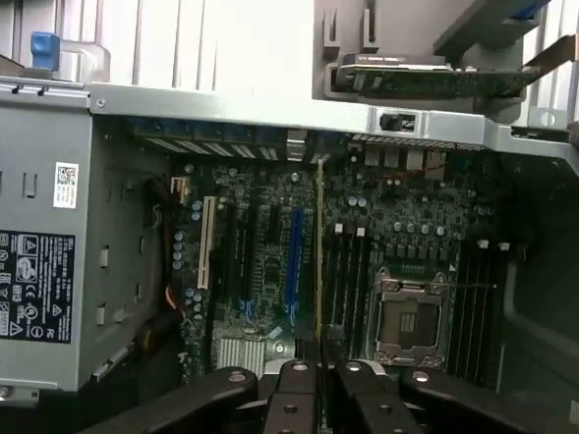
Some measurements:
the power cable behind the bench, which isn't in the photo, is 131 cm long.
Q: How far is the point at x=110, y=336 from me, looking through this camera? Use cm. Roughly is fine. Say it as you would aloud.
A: Twenty-seven centimetres
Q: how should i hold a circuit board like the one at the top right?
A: by its edges, gently
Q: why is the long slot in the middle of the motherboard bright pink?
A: it isn't pink, it's blue
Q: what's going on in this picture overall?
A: a desktop computer case is lying open with its motherboard showing. a black gripper reaches in from the bottom, lined up with a thin upright board. there's a metal box with labels on the left and another circuit board near the top right.
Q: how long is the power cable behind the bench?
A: 131 cm
